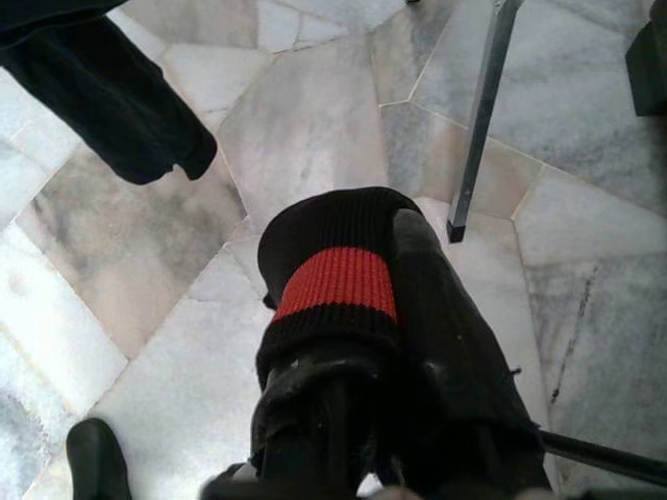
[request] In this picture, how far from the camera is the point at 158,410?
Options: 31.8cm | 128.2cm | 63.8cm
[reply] 63.8cm
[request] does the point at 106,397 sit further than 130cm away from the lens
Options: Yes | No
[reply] No
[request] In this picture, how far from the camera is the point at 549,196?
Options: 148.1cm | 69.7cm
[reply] 69.7cm
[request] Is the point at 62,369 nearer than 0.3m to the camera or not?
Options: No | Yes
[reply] No
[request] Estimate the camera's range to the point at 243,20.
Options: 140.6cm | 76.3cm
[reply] 76.3cm
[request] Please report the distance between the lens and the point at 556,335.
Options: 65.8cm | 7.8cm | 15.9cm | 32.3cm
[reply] 65.8cm
